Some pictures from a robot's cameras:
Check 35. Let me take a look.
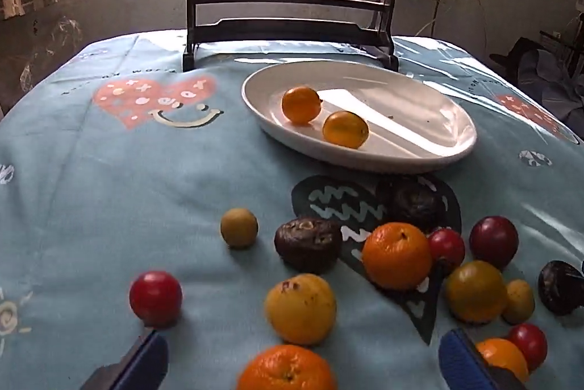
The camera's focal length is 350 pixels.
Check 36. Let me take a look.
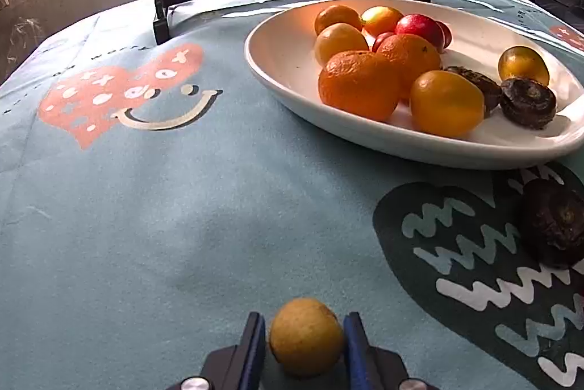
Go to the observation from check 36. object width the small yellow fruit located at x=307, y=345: 0.9 inches.
